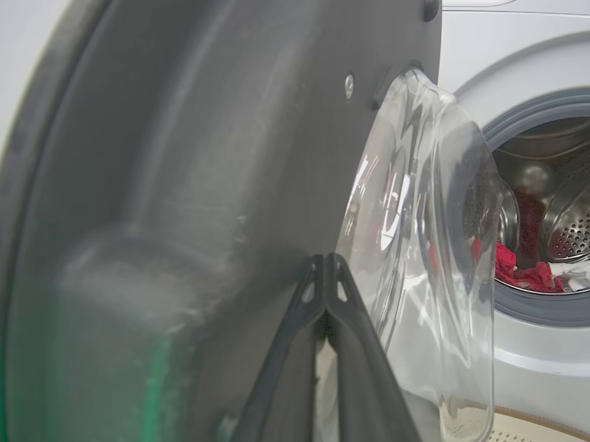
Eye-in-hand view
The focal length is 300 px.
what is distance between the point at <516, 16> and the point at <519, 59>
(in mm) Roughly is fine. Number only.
46
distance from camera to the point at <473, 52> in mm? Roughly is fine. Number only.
326
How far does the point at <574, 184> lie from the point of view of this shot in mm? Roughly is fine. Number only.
537
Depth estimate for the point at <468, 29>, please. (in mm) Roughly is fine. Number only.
324
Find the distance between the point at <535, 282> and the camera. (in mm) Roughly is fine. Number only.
462
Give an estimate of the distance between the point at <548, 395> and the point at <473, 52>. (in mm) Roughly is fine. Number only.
522
